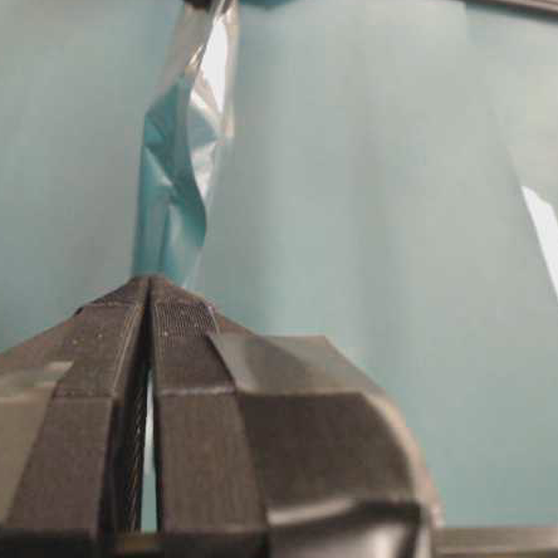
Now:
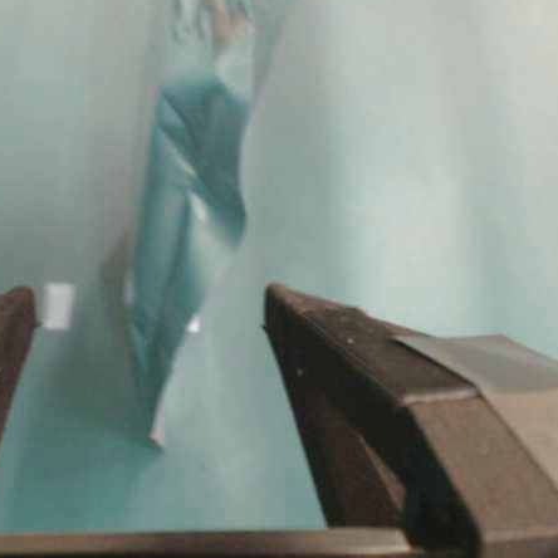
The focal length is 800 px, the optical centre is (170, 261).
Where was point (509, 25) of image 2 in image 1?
[426, 227]
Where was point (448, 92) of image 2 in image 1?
[372, 272]
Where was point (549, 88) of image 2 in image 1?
[452, 282]
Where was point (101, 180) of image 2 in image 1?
[83, 295]
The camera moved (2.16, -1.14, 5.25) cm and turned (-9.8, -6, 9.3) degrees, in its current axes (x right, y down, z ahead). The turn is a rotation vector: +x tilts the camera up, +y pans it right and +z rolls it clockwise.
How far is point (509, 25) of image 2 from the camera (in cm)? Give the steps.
Same point in image 1: (426, 227)
Lens distortion: small
Without the rotation = (426, 227) rotated by (9.8, 6, -9.3) degrees = (509, 32)
Disparity in y = 32 − 25 = 7 px, too small to triangulate
Depth by eye ≈ 33.2 cm
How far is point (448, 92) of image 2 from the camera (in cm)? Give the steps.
Same point in image 1: (372, 272)
Lens distortion: small
Without the rotation = (372, 272) rotated by (9.8, 6, -9.3) degrees = (455, 91)
Disparity in x = 455 − 448 = 7 px, too small to triangulate
Depth by eye ≈ 30.9 cm
